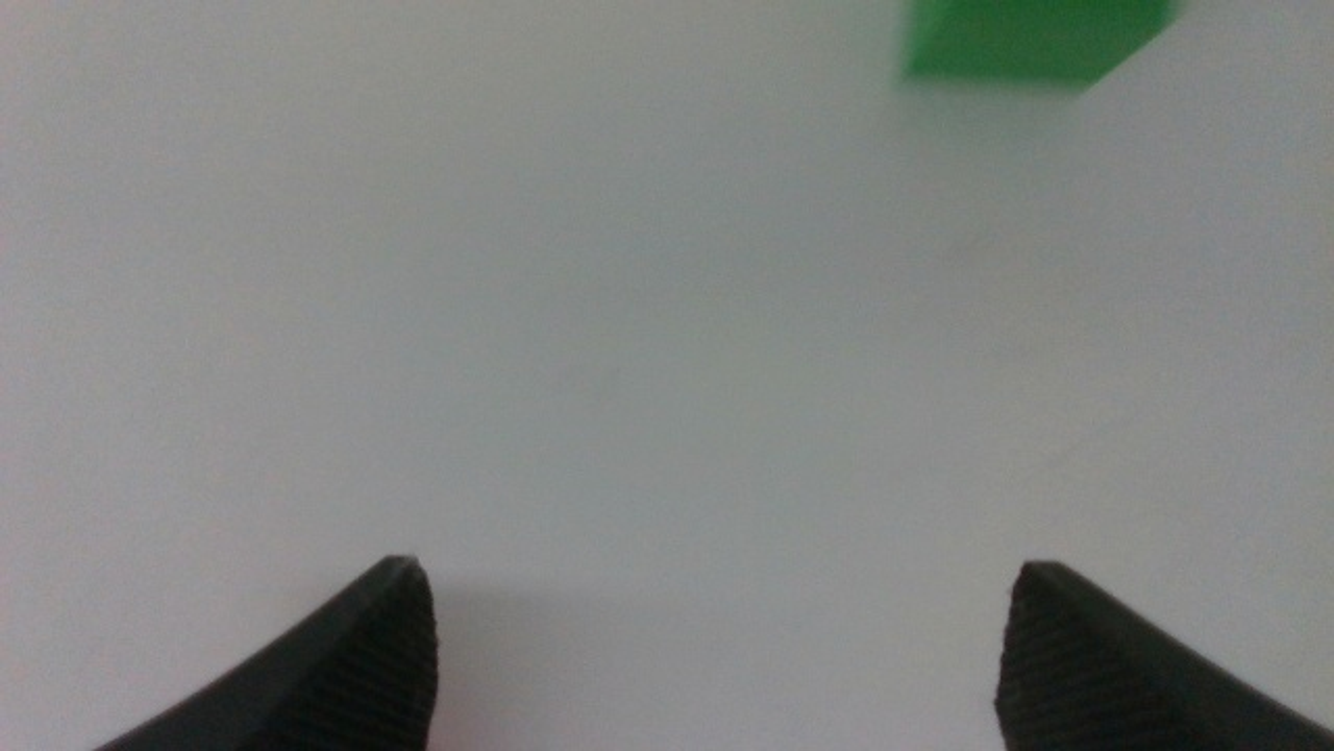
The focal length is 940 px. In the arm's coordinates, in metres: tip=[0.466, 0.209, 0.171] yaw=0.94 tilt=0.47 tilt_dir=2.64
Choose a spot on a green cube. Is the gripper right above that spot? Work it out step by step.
Green cube: at (1036, 44)
Spot straight below the gripper: (723, 553)
Offset right in the picture ~ 0.081 m
Offset up in the picture ~ 0.128 m
Picture right, in the arm's axes = (cos(yaw), sin(yaw)) = (cos(0.94), sin(0.94)) = (0.590, 0.808)
Picture up, in the arm's axes = (-sin(yaw), cos(yaw)) = (-0.808, 0.590)
Move = offset right * picture right + offset up * picture up = 0.081 * (0.590, 0.808) + 0.128 * (-0.808, 0.590) = (-0.056, 0.141) m
New position = tip + move = (0.466, 0.209) + (-0.056, 0.141) = (0.410, 0.350) m
Length of the move = sqrt((-0.056)**2 + 0.141**2) = 0.152 m
Lined up (within 0.02 m)? 0.152 >= 0.02, so no
